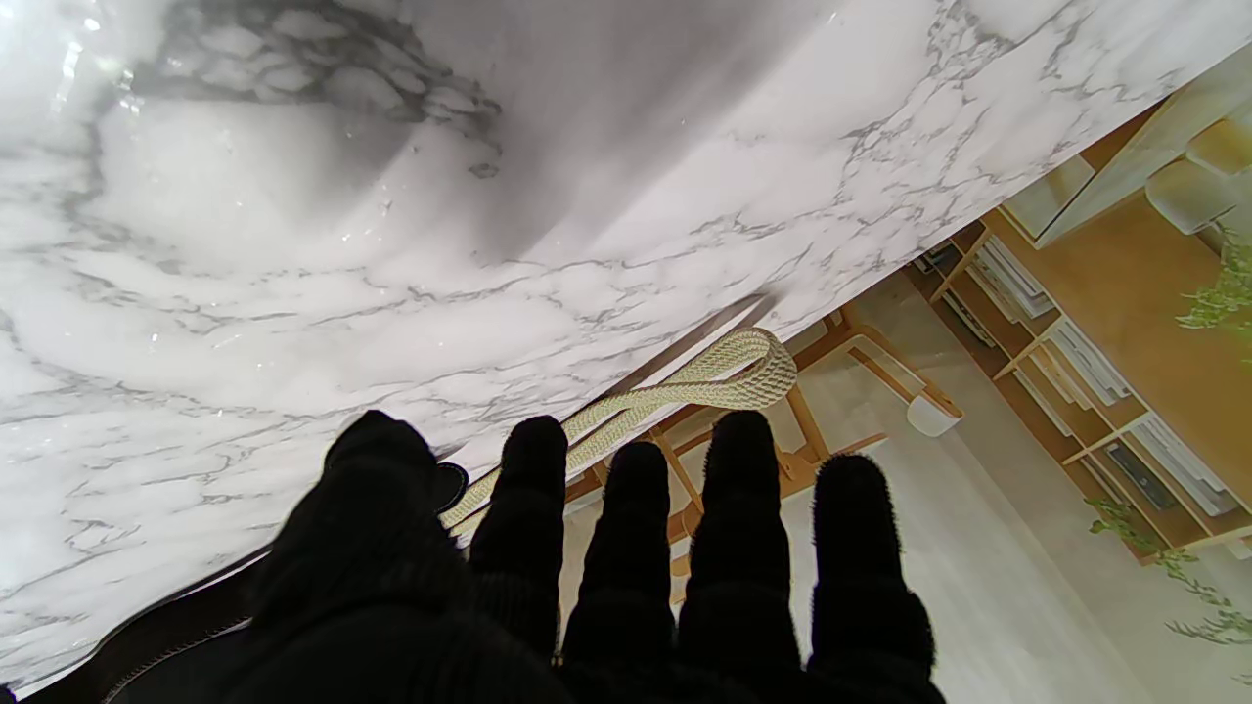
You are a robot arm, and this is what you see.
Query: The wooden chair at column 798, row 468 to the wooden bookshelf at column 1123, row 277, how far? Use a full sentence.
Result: As the crow flies, the wooden chair at column 798, row 468 to the wooden bookshelf at column 1123, row 277 is 41.9 cm.
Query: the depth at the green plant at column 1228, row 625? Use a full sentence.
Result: The depth of the green plant at column 1228, row 625 is 49.0 cm.
